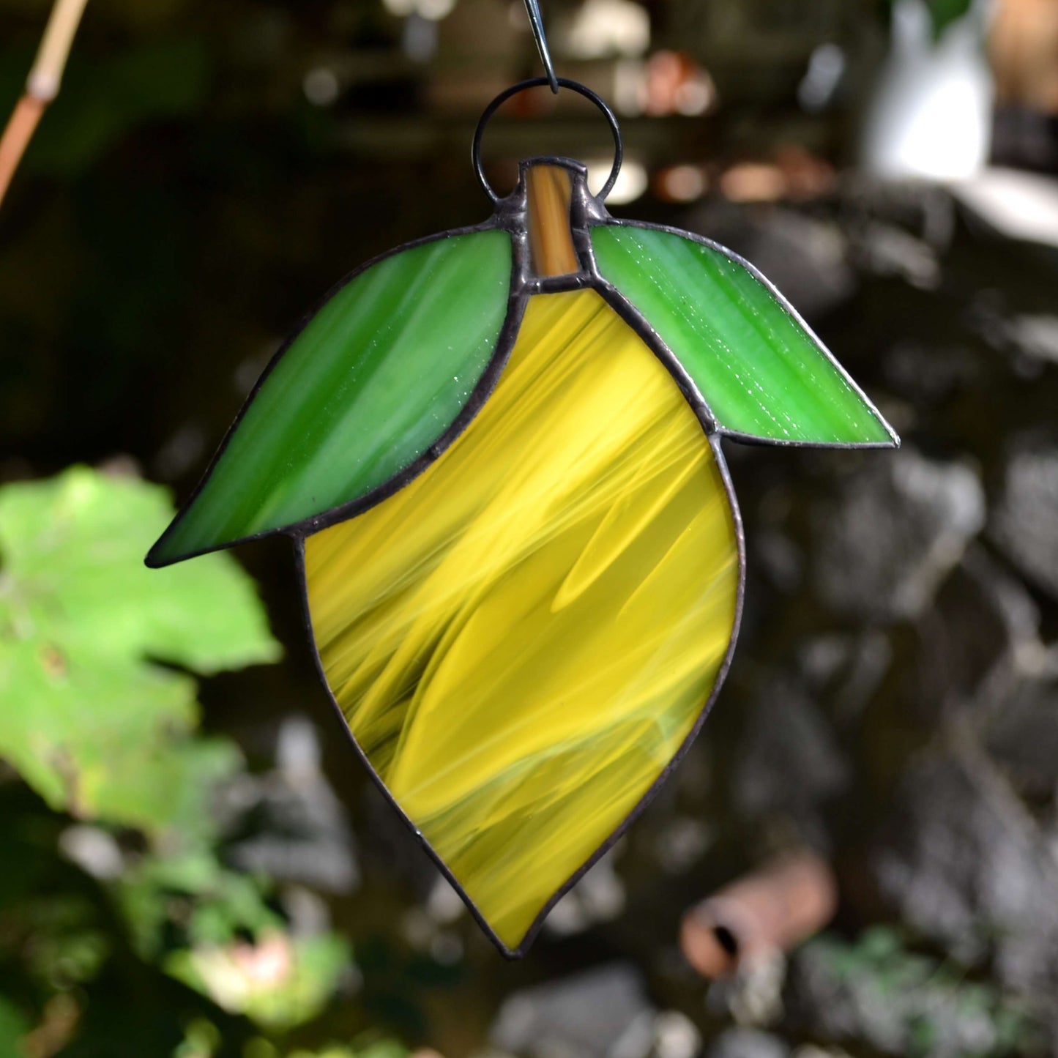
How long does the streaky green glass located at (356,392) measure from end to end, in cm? 7.3
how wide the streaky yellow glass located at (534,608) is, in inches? 2.7
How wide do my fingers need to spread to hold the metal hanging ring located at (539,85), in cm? 2.3
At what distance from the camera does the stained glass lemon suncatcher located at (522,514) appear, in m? 0.249
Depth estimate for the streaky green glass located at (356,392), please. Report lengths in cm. 24.3
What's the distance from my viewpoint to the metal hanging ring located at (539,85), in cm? 24.4
